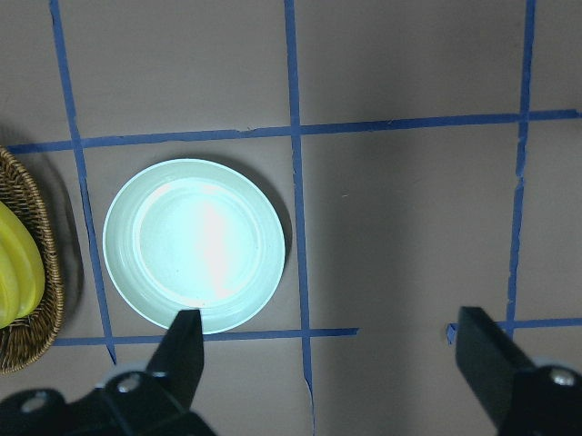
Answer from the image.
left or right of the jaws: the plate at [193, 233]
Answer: left
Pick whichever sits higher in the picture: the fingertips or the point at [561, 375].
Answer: the fingertips
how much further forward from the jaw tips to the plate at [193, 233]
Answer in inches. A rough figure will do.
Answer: approximately 12 in
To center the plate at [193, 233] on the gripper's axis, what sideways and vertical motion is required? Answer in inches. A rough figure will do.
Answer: 5 in to the left, then 2 in down
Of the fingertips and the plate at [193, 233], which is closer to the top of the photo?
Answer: the plate at [193, 233]
